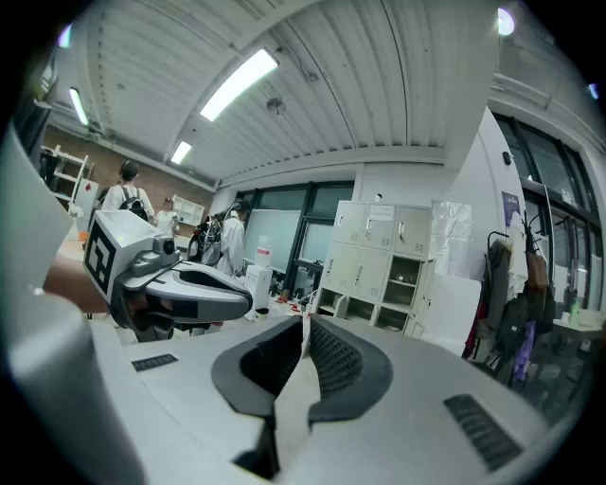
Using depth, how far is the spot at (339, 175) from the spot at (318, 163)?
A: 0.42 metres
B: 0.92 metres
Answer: A
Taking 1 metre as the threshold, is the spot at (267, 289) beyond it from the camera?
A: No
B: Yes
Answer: B
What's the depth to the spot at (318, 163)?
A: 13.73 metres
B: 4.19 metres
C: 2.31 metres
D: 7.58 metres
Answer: C
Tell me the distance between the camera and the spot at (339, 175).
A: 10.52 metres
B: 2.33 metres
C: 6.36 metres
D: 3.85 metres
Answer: B
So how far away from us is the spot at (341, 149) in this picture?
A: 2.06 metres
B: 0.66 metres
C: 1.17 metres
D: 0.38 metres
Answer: A
